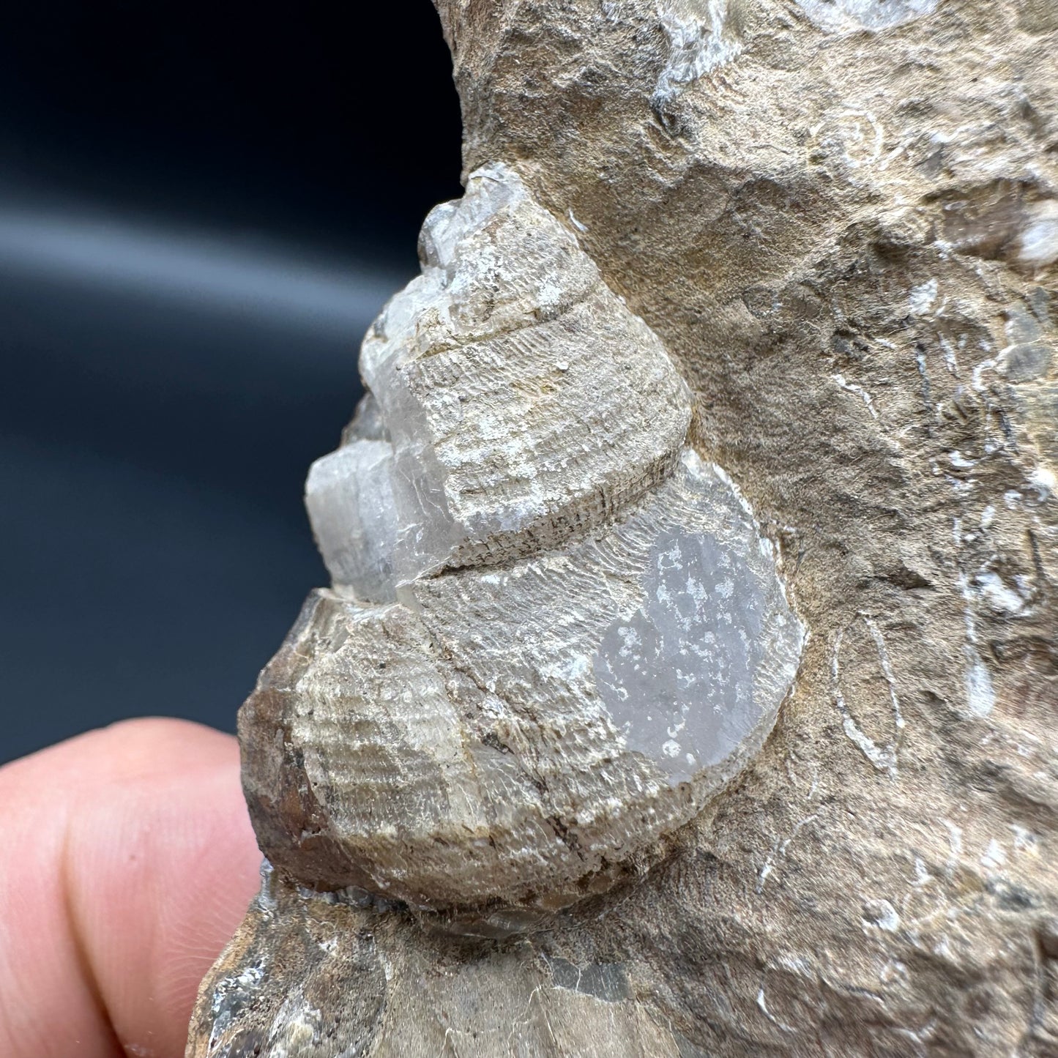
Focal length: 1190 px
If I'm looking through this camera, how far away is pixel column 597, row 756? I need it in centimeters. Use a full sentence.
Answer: Pixel column 597, row 756 appears at a camera distance of 7.8 cm.
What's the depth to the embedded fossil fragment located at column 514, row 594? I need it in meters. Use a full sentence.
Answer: In this image, the depth of the embedded fossil fragment located at column 514, row 594 is roughly 0.080 m.
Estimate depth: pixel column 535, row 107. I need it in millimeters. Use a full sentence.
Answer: Pixel column 535, row 107 sits 90 mm from the camera.
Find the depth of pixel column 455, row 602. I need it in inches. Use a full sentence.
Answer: Pixel column 455, row 602 sits 3.2 in from the camera.
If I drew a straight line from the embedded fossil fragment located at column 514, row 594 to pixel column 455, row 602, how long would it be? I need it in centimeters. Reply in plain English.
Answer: Straight-line distance, the embedded fossil fragment located at column 514, row 594 to pixel column 455, row 602: 0.4 cm.
